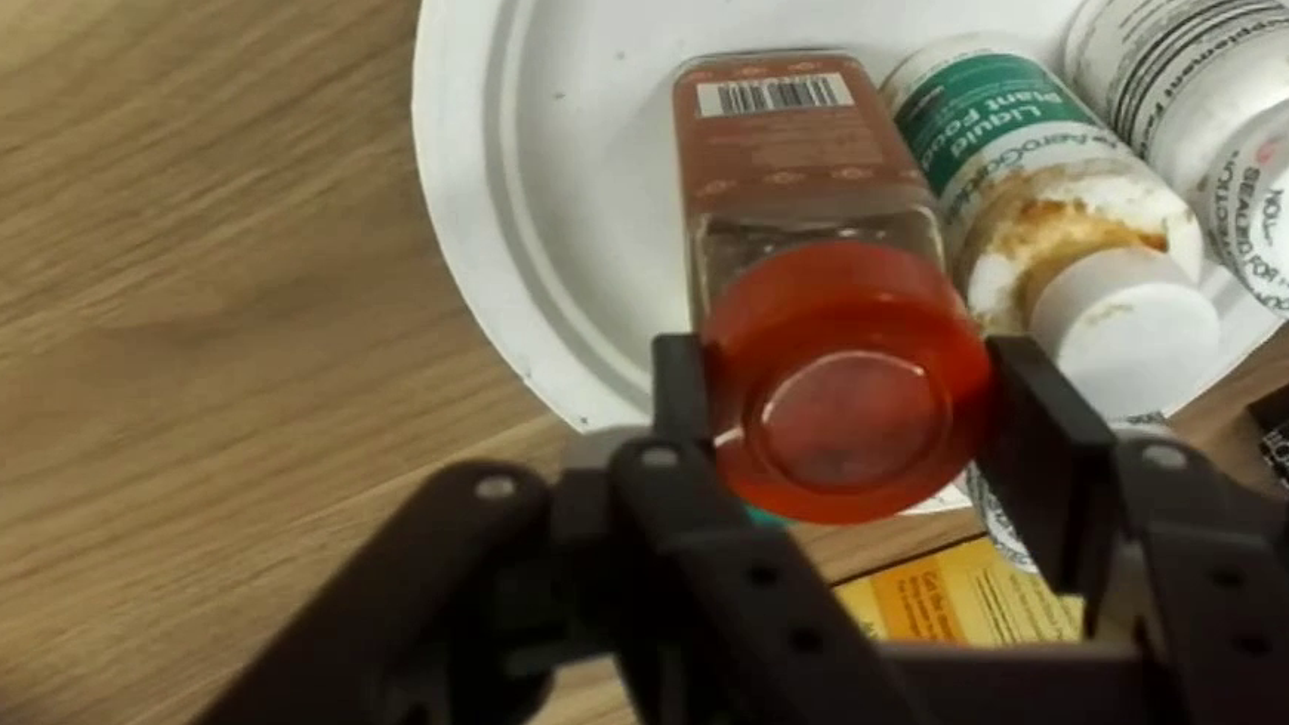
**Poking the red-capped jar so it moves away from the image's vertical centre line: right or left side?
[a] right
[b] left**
[b]

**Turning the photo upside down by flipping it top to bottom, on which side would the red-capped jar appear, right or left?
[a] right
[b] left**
[a]

